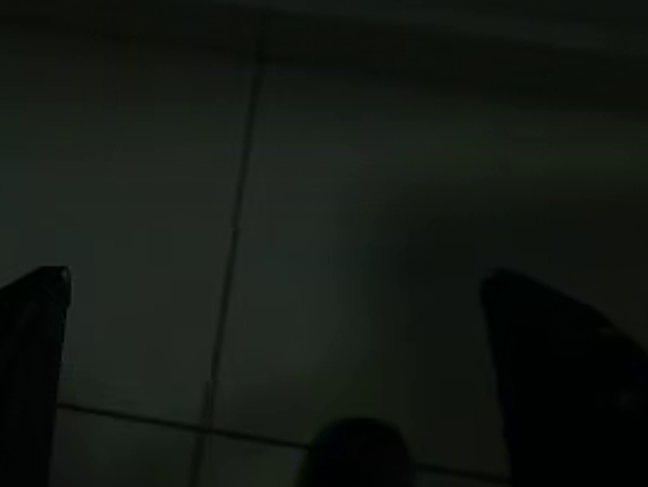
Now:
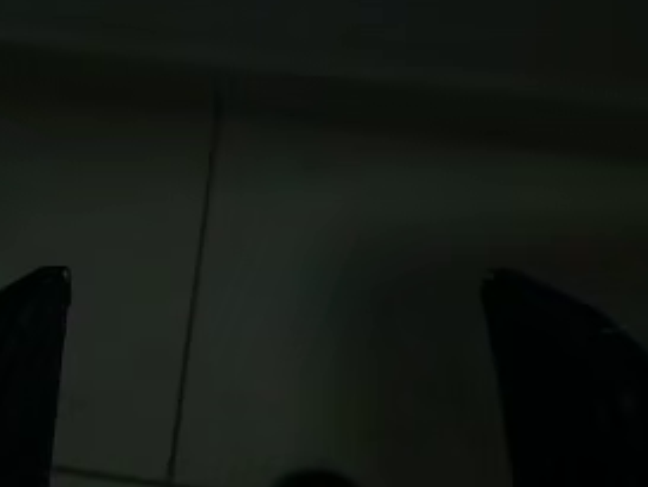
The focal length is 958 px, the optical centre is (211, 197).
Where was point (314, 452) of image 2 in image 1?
[353, 401]
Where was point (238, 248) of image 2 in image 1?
[279, 196]
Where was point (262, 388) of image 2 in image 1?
[302, 336]
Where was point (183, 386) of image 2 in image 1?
[223, 333]
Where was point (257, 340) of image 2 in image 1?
[298, 289]
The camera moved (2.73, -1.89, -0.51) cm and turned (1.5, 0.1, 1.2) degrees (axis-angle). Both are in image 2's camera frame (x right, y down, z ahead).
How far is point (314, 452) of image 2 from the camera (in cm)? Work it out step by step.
Same point in image 1: (353, 401)
Lens distortion: small
Corrected for the turn = (353, 401) rotated by (-1.5, -0.1, -1.2) degrees = (357, 424)
Disparity in x = 357 - 314 = 43 px
Pixels from centre = 357 - 211 = 146 px
Depth = (focal length * move right - pixels from centre * move ahead) / disparity = (958 * 2.73 - 146 * (-0.51)) / 43 = (2615.34 - (-74.46)) / 43 = 2689.8 / 43 = 62.6 cm
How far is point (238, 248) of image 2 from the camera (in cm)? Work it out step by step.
Same point in image 1: (279, 196)
Lens distortion: small
Corrected for the turn = (279, 196) rotated by (-1.5, -0.1, -1.2) degrees = (278, 220)
Disparity in x = 278 - 238 = 40 px
Pixels from centre = 278 - 211 = 67 px
Depth = (focal length * move right - pixels from centre * move ahead) / disparity = (958 * 2.73 - 67 * (-0.51)) / 40 = (2615.34 - (-34.17)) / 40 = 2649.51 / 40 = 66.2 cm
